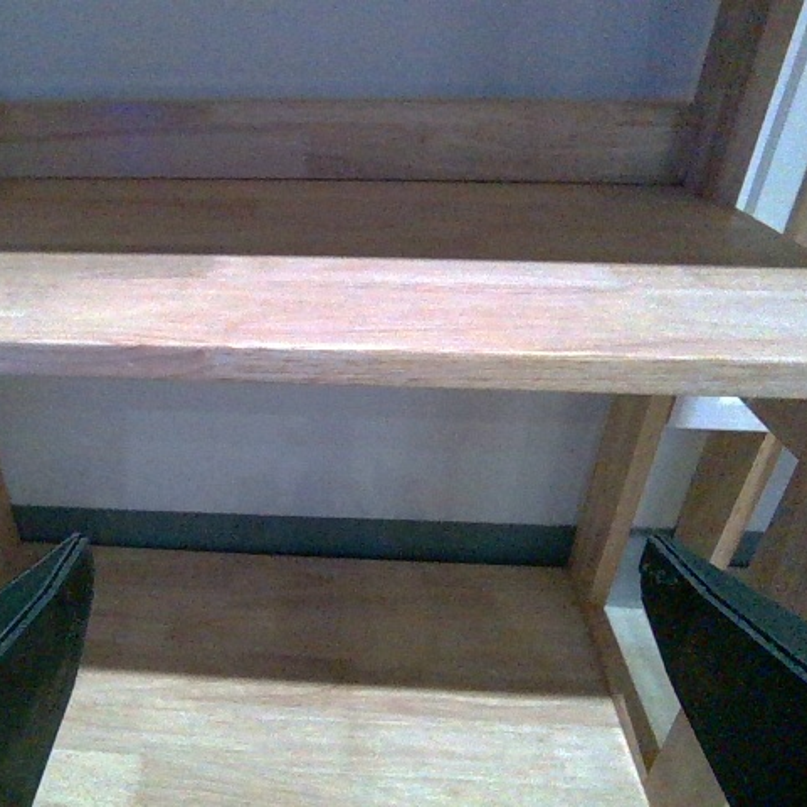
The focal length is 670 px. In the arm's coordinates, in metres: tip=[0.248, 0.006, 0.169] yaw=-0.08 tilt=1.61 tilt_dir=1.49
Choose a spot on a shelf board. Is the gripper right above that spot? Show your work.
Shelf board: pixel (276, 310)
Going straight down, the gripper lands at: (358, 790)
Offset right in the image ≈ -0.025 m
Offset up in the image ≈ 0.221 m
Image right, in the arm's axes = (cos(yaw), sin(yaw)) = (cos(-0.08), sin(-0.08)) = (0.997, -0.080)
Image up, in the arm's axes = (-sin(yaw), cos(yaw)) = (0.080, 0.997)
Move = offset right × image right + offset up × image up = -0.025 × (0.997, -0.080) + 0.221 × (0.080, 0.997) = (-0.007, 0.222) m
Goal = tip + move = (0.248, 0.006) + (-0.007, 0.222) = (0.241, 0.228) m
Distance to move = √((-0.007)² + 0.222²) = 0.222 m
Lined up (within 0.02 m)? 0.222 ≥ 0.02, so no
